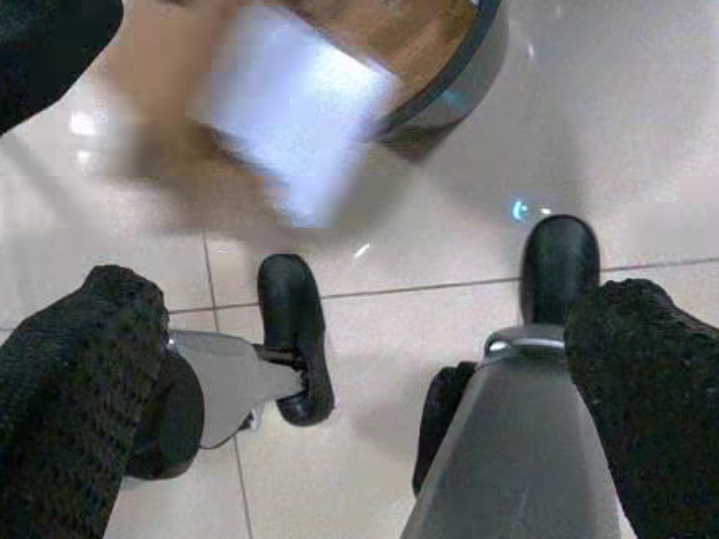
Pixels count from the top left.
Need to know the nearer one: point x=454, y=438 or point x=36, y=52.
Point x=36, y=52.
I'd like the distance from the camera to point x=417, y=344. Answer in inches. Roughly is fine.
27 in.
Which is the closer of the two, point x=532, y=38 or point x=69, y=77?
Point x=69, y=77.
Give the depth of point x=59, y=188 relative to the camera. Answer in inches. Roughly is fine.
31 in.
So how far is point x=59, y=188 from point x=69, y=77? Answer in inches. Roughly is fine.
28 in.
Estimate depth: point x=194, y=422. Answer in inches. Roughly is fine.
17 in.
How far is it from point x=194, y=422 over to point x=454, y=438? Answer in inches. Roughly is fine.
10 in.
